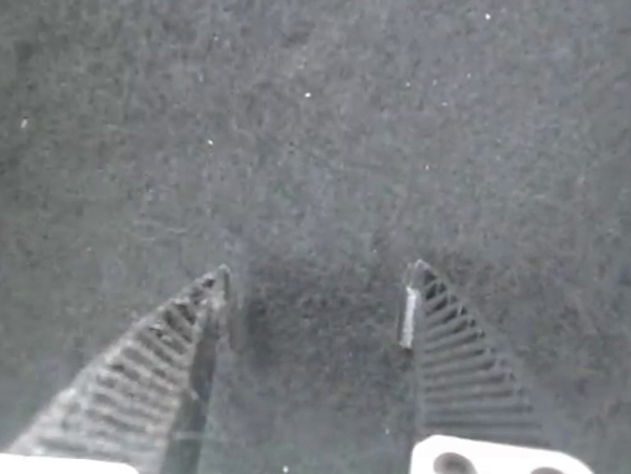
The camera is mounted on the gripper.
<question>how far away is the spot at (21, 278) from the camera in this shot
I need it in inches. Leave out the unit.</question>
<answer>5.0</answer>
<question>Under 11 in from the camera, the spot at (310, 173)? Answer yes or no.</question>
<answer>yes</answer>
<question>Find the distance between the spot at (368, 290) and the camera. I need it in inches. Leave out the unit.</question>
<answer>5.1</answer>
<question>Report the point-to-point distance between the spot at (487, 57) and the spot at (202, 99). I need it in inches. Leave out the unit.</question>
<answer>2.5</answer>
